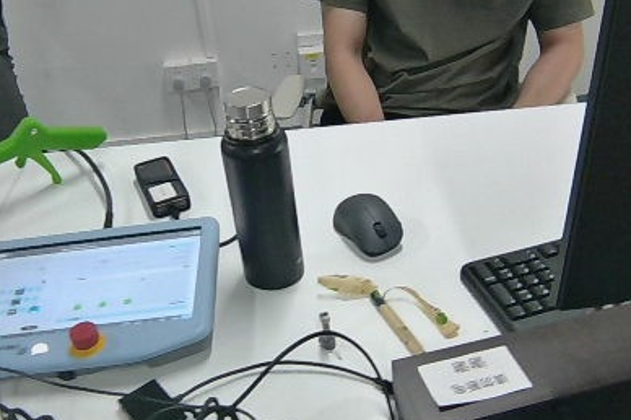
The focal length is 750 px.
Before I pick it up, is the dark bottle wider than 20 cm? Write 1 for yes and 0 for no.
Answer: 0
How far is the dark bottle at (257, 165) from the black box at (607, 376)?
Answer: ~37.1 cm
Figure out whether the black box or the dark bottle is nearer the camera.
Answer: That's the black box.
